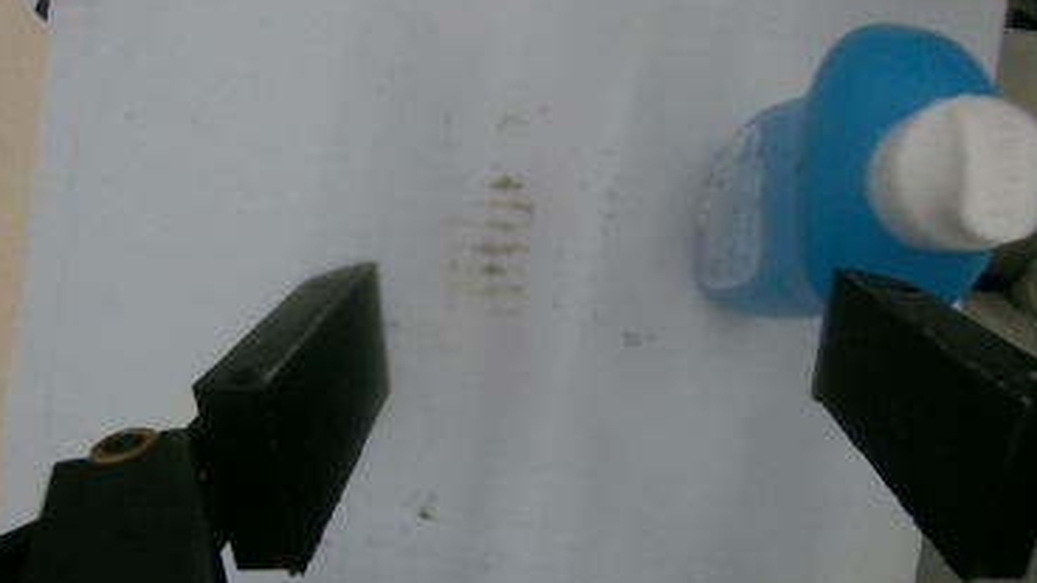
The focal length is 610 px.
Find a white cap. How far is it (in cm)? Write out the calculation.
Position in the image: (962, 173)
Opposite edges: (962, 97), (962, 249)
Apparent span = 249 − 97 = 152 px
Real span ≈ 3.2 cm
Depth = focal length × real span ÷ apparent span = 610 × 3.2 ÷ 152 = 12.8 cm
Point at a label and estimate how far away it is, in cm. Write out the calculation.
Position in the image: (728, 215)
Opposite edges: (729, 145), (729, 285)
Apparent span = 285 − 145 = 140 px
Real span ≈ 6.0 cm
Depth = focal length × real span ÷ apparent span = 610 × 6.0 ÷ 140 = 26.1 cm
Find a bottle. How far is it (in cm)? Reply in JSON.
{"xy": [883, 176], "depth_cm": 13.8}
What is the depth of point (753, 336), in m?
0.314
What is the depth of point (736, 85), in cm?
31.3
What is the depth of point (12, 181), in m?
0.360
